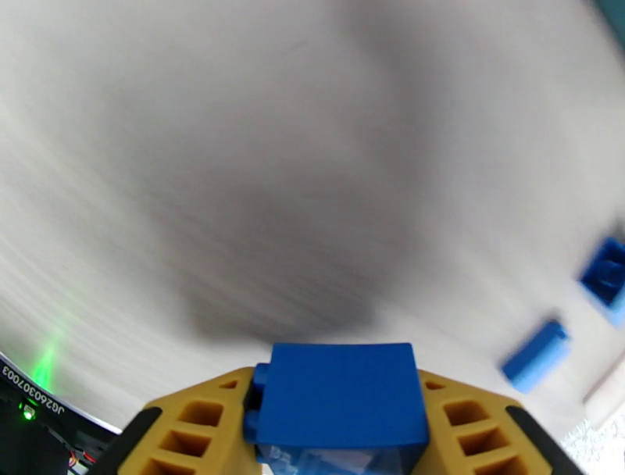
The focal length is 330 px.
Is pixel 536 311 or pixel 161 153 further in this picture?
pixel 536 311

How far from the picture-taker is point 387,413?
0.215 feet

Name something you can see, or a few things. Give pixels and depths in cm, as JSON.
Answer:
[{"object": "tabletop", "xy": [234, 156], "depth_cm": 7.7}, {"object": "gripped blue lego", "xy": [336, 391], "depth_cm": 7.3}]

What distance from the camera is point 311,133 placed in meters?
0.08

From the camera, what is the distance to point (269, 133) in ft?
0.25

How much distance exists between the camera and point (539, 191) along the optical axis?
10.1 cm

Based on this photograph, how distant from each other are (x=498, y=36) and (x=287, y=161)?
0.244ft

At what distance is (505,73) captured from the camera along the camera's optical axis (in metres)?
0.08

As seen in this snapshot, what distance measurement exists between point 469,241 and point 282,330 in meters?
0.07

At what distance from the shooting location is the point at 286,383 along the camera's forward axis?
0.07m

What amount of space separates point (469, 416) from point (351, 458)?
3.0cm

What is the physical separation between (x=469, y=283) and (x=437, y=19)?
0.09 metres

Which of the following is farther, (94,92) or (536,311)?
(536,311)

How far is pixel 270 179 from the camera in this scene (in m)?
0.08

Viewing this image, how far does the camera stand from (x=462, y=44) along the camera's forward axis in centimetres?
7.4

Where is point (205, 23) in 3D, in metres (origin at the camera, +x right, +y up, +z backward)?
(-0.027, 0.049, -0.061)

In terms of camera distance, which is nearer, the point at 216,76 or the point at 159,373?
the point at 216,76

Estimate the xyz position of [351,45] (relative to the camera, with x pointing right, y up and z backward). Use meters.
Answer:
(0.007, 0.046, -0.070)
